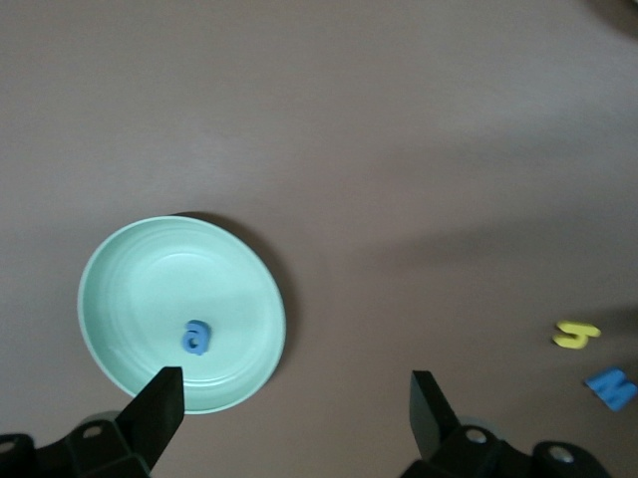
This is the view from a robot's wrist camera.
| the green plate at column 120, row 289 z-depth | 382 millimetres |
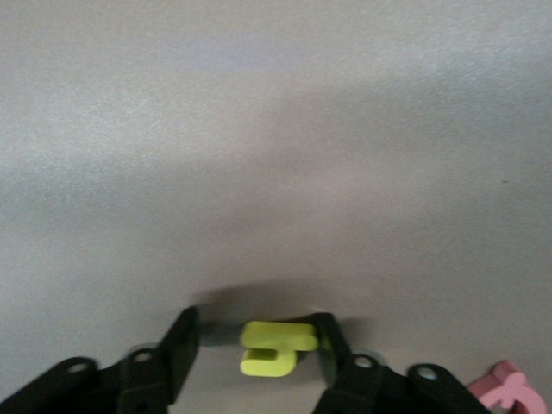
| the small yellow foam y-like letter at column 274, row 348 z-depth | 147 millimetres |
